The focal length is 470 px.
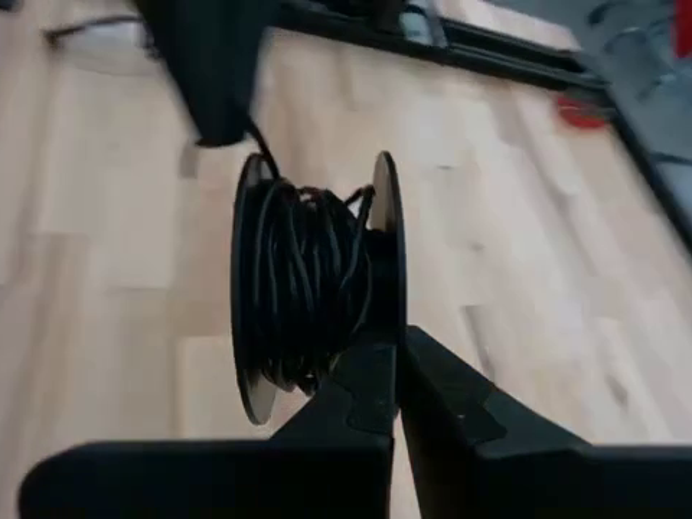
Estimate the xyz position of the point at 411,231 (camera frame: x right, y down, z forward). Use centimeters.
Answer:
(5.8, -2.5, 41.3)

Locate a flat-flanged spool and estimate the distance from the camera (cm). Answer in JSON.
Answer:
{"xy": [387, 232], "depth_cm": 11.4}

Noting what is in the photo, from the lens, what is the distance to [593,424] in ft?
1.23

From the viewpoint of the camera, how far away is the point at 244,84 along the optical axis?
0.333 feet

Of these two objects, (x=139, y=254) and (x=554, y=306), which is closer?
(x=139, y=254)

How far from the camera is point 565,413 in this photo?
369mm

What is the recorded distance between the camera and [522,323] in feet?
1.32

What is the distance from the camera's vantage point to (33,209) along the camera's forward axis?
304 mm

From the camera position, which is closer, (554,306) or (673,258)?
(554,306)

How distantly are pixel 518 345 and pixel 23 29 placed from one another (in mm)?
478

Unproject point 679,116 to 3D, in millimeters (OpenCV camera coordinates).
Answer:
(2023, -870, 2776)

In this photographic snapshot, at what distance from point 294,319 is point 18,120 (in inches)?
13.27

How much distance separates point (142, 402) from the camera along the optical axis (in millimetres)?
268

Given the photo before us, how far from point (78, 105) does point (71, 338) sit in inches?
7.42

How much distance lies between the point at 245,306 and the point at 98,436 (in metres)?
0.20

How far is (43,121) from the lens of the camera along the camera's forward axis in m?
0.34

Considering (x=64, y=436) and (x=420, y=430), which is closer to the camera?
(x=420, y=430)

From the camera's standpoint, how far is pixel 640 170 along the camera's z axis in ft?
2.03
